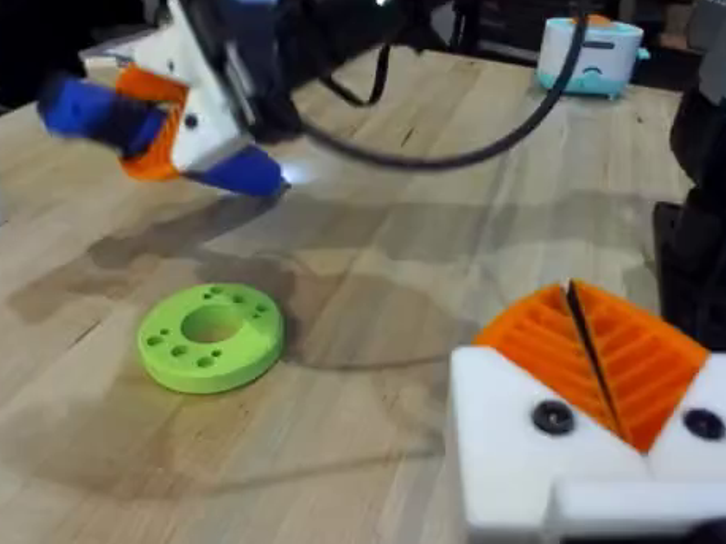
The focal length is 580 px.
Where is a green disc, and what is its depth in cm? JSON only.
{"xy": [213, 329], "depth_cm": 38.8}
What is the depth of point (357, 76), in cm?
81.6
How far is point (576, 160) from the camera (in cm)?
65.8
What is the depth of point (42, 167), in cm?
54.8
